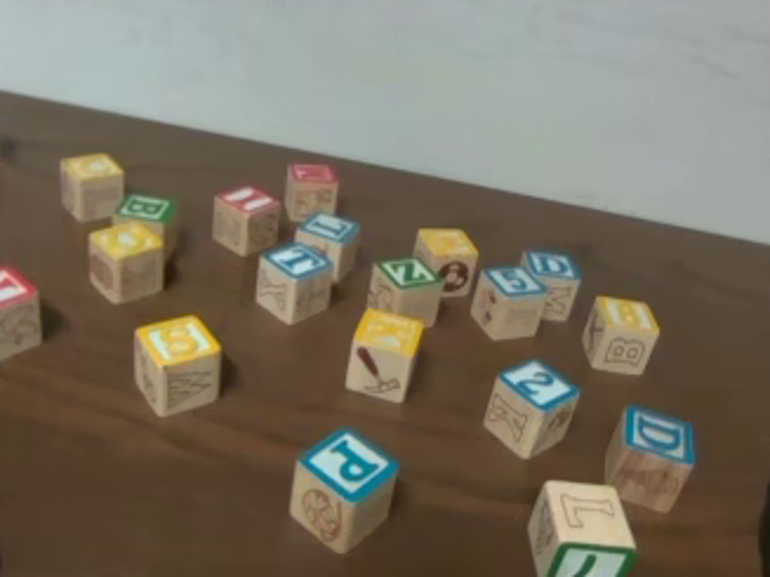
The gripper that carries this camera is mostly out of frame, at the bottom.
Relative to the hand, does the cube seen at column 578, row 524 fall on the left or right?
right
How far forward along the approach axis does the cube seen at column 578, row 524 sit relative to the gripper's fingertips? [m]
0.153
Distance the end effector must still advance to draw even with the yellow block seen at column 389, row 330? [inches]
10.2
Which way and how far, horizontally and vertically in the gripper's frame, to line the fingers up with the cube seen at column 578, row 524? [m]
right 0.076; down 0.135
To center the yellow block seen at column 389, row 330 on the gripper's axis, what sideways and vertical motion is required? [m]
right 0.006; down 0.109
